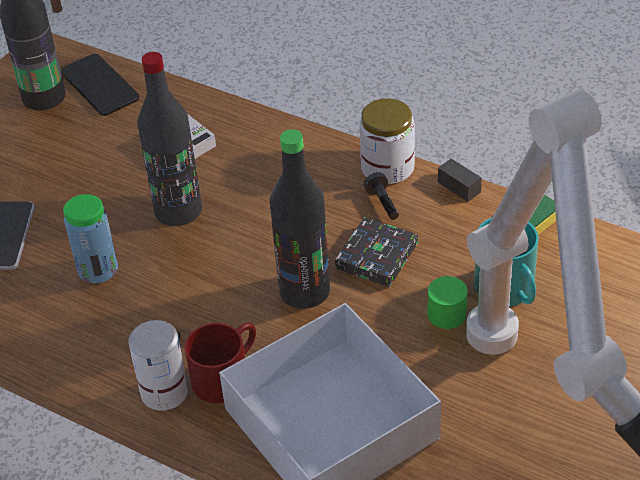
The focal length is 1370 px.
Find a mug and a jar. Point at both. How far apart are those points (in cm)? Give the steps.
Mug: at (213, 352), depth ~ 192.6 cm
Jar: at (387, 139), depth ~ 210.6 cm
Offset in the image plane ~ 40.4 cm
Depth offset = 210.6 - 192.6 = 18.0 cm
Total distance = sqrt(offset in the image plane**2 + depth offset**2) = sqrt(40.4**2 + 18.0**2) = 44.2 cm
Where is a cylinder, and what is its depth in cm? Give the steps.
Location: (447, 302)
Edges: (447, 276), (447, 328)
Size in the image = 328 - 276 = 52 px
Actual size ~ 7.4 cm
Depth = focal length * actual size / size in the image = 1370 * 7.4 / 52 = 195.0 cm
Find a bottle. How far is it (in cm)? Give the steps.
Location: (299, 229)
Edges: (272, 221), (324, 217)
Size in the image = sqrt((324 - 272)**2 + (221 - 217)**2) = 52 px
Actual size ~ 7.2 cm
Depth = focal length * actual size / size in the image = 1370 * 7.2 / 52 = 189.7 cm
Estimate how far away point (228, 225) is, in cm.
213.1
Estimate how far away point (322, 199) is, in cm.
188.7
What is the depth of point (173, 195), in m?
2.088
